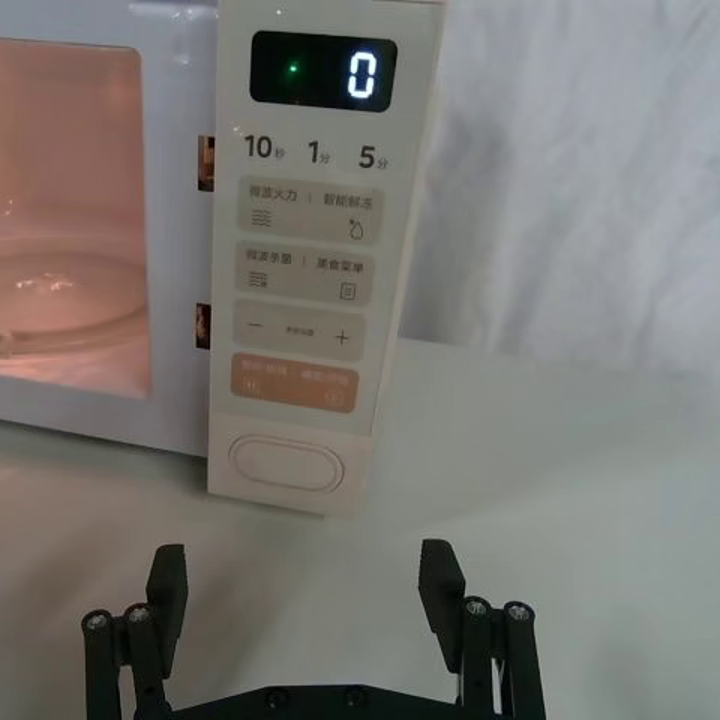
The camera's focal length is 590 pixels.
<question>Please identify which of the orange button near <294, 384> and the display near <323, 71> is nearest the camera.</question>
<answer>display</answer>
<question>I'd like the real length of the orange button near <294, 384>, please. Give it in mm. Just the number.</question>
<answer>59</answer>
